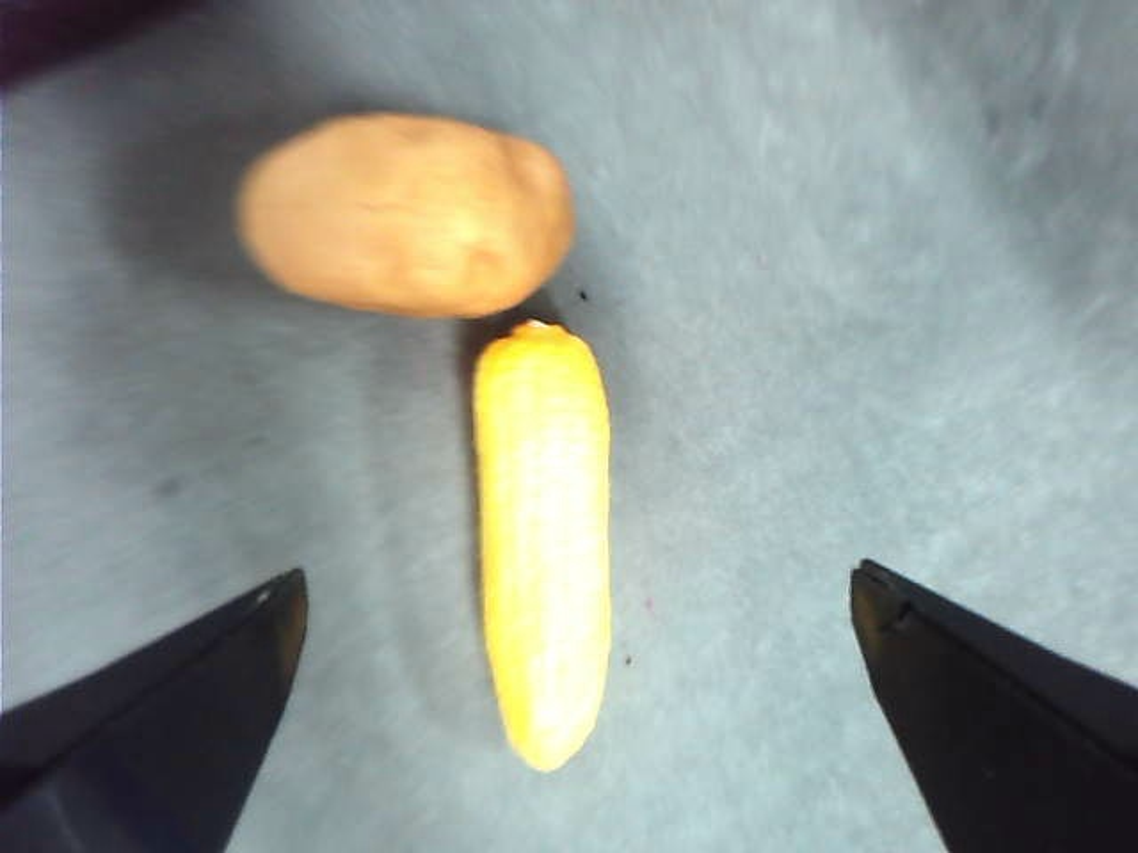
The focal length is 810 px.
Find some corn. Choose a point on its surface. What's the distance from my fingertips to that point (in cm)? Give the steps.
Where the fingertips would meet: pixel (582, 590), depth ≈ 13.3 cm
Corn: pixel (543, 535), depth ≈ 23.9 cm
Forward = object depth - fingertip depth = 23.9 - 13.3 = 10.6 cm
Right of the fingertips ≈ -1.2 cm
Down from the fingertips ≈ 0.5 cm
Distance = √(forward² + right² + down²) = √(10.6² + (-1.2)² + 0.5²) = 10.7 cm
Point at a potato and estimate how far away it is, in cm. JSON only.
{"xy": [406, 214], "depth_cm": 22.0}
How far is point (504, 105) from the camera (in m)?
0.290
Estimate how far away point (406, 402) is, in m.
0.271
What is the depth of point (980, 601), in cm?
31.4
